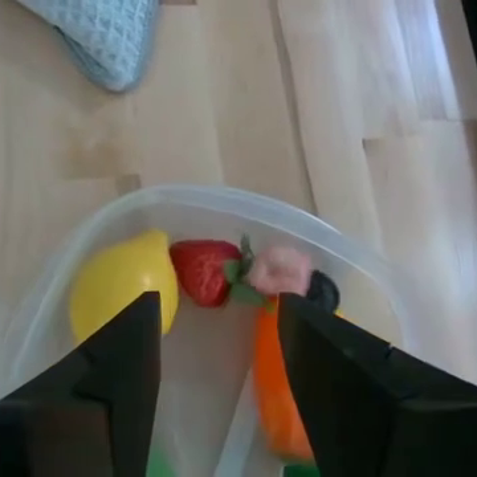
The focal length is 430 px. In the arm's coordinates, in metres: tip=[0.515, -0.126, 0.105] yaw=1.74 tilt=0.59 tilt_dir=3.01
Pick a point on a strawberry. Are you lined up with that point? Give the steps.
Strawberry: at (203, 269)
Spot straight below the gripper: (169, 319)
Gap right in the image ≈ 0.011 m
Gap up in the image ≈ 0.021 m
Image right, in the arm's axes = (cos(yaw), sin(yaw)) = (cos(1.74), sin(1.74)) = (-0.168, 0.986)
Image up, in the arm's axes = (-sin(yaw), cos(yaw)) = (-0.986, -0.168)
Move = gap right × image right + gap up × image up = 0.011 × (-0.168, 0.986) + 0.021 × (-0.986, -0.168) = (-0.023, 0.007) m
Goal = tip + move = (0.515, -0.126) + (-0.023, 0.007) = (0.492, -0.119) m
Length of the move = √((-0.023)² + 0.007²) = 0.024 m
Lined up (within 0.02 m)? 0.024 ≥ 0.02, so no
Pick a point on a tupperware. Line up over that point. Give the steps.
Tupperware: at (164, 196)
Spot straight below the gripper: (169, 319)
Gap right in the image ≈ -0.004 m
Gap up in the image ≈ 0.060 m
Image right, in the arm's axes = (cos(yaw), sin(yaw)) = (cos(1.74), sin(1.74)) = (-0.168, 0.986)
Image up, in the arm's axes = (-sin(yaw), cos(yaw)) = (-0.986, -0.168)
Move = gap right × image right + gap up × image up = -0.004 × (-0.168, 0.986) + 0.060 × (-0.986, -0.168) = (-0.058, -0.014) m
Goal = tip + move = (0.515, -0.126) + (-0.058, -0.014) = (0.457, -0.140) m
Length of the move = √((-0.058)² + (-0.014)²) = 0.060 m
Lined up before the move (within 0.02 m)? 0.060 ≥ 0.02, so no
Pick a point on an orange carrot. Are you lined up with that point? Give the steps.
Orange carrot: at (272, 384)
Spot straight below the gripper: (169, 319)
Gap right in the image ≈ 0.040 m
Gap up in the image ≈ -0.028 m
Image right, in the arm's axes = (cos(yaw), sin(yaw)) = (cos(1.74), sin(1.74)) = (-0.168, 0.986)
Image up, in the arm's axes = (-sin(yaw), cos(yaw)) = (-0.986, -0.168)
Move = gap right × image right + gap up × image up = 0.040 × (-0.168, 0.986) + (-0.028) × (-0.986, -0.168) = (0.021, 0.044) m
Goal = tip + move = (0.515, -0.126) + (0.021, 0.044) = (0.536, -0.082) m
Length of the move = √(0.021² + 0.044²) = 0.049 m
Lined up (within 0.02 m)? 0.049 ≥ 0.02, so no
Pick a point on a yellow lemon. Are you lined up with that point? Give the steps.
Yellow lemon: at (115, 286)
Spot straight below the gripper: (169, 319)
Gap right in the image ≈ -0.028 m
Gap up in the image ≈ 0.011 m
Image right, in the arm's axes = (cos(yaw), sin(yaw)) = (cos(1.74), sin(1.74)) = (-0.168, 0.986)
Image up, in the arm's axes = (-sin(yaw), cos(yaw)) = (-0.986, -0.168)
Move = gap right × image right + gap up × image up = -0.028 × (-0.168, 0.986) + 0.011 × (-0.986, -0.168) = (-0.006, -0.029) m
Goal = tip + move = (0.515, -0.126) + (-0.006, -0.029) = (0.509, -0.155) m
Length of the move = √((-0.006)² + (-0.029)²) = 0.030 m
Lined up (within 0.02 m)? 0.030 ≥ 0.02, so no
